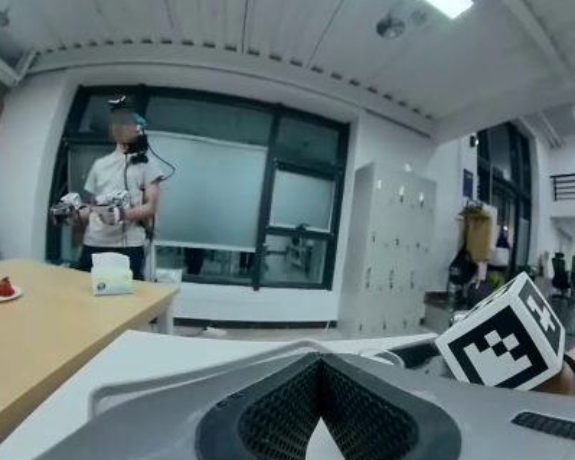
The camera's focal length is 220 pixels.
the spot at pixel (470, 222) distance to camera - 2334 millimetres
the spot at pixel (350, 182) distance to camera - 2488 millimetres
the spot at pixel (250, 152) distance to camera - 2494 millimetres
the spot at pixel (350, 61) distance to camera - 1923 millimetres
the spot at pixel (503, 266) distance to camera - 2362 millimetres
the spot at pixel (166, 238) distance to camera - 2301 millimetres
